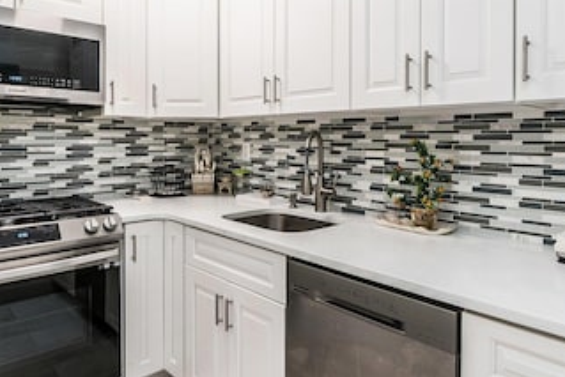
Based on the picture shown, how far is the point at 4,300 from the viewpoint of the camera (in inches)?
73.2

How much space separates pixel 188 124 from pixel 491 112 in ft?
6.55

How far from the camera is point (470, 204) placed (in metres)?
1.77

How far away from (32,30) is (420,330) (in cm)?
207

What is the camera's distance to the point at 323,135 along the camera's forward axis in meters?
2.35

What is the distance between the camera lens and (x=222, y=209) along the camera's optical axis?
2.38 metres

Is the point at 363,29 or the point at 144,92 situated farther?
the point at 144,92

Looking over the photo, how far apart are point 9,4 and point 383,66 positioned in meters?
1.70

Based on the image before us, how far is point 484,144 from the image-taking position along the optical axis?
1.70 meters

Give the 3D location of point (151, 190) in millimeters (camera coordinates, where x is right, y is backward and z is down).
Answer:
(-814, -2911, -9)

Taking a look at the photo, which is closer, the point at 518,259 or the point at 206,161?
the point at 518,259

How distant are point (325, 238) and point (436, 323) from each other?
24.0 inches

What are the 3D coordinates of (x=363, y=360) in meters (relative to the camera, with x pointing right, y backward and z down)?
(0.25, -1.39, 0.50)

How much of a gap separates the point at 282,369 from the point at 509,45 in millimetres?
1330

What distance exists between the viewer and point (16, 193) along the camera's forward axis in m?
2.45

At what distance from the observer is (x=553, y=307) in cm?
103

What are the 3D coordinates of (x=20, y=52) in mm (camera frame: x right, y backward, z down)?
(-1184, -2056, -632)

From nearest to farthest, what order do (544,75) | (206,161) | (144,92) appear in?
(544,75)
(144,92)
(206,161)

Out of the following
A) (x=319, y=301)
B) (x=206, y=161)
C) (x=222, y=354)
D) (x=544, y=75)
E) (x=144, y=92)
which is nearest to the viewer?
(x=544, y=75)

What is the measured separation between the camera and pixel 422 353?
1.22 meters

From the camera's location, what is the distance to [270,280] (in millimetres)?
1707

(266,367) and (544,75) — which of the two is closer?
(544,75)

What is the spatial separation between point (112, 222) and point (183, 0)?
1269 mm
